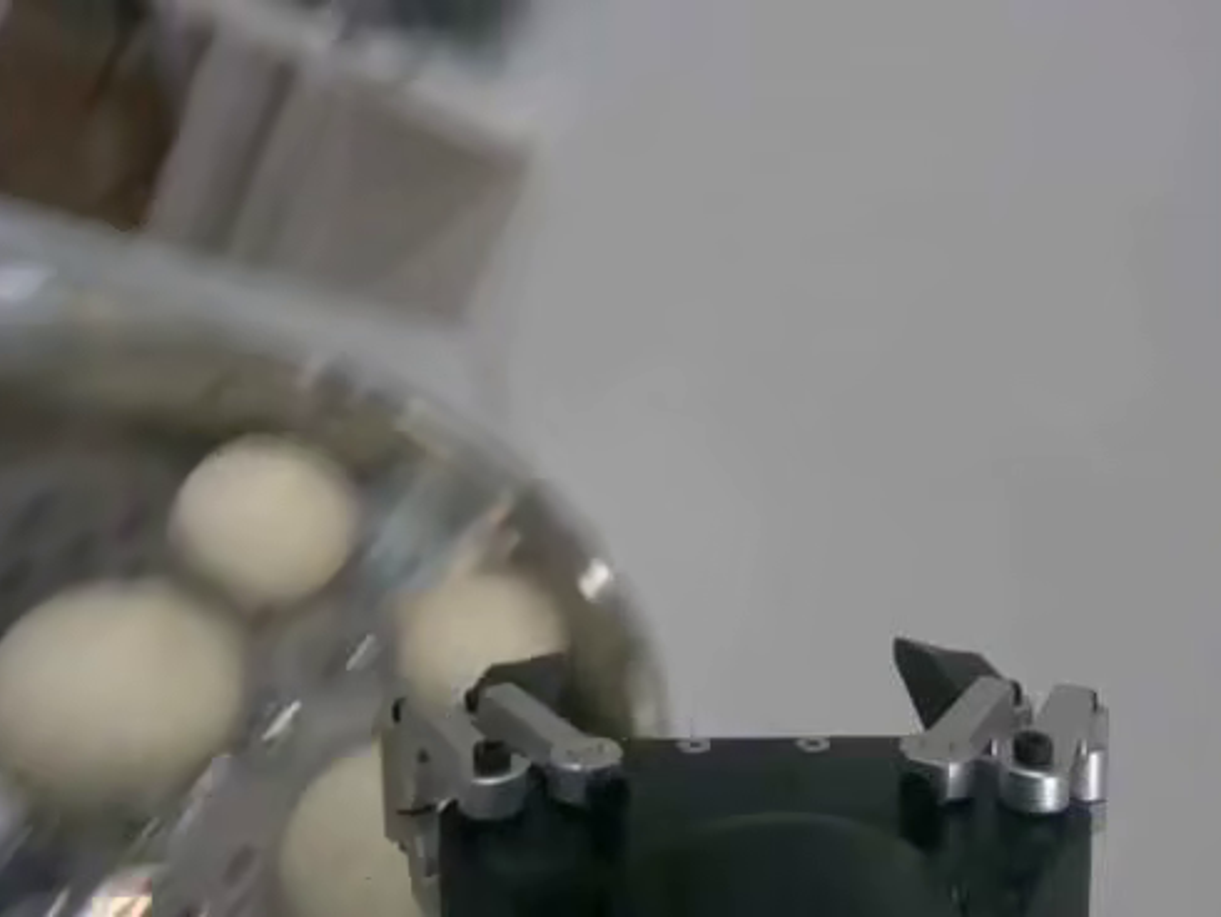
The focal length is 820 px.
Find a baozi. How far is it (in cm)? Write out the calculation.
Location: (262, 517)
Opposite edges: (197, 465), (338, 571)
Size in pixels = √((338 − 197)² + (571 − 465)²) = 176 px
Physical size ≈ 7.6 cm
Depth = focal length × physical size / size in pixels = 820 × 7.6 / 176 = 35.4 cm
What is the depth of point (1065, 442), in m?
0.46
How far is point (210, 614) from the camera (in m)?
0.34
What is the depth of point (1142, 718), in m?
0.41
